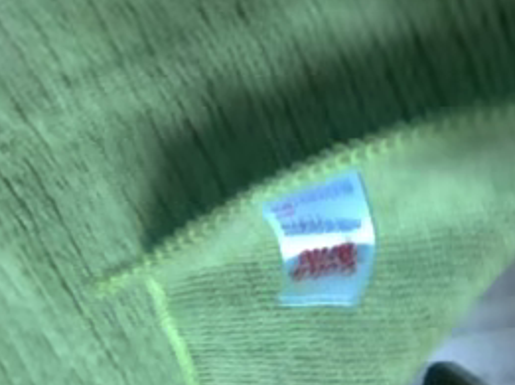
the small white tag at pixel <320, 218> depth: 14.4cm
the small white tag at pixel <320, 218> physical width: 2.1cm
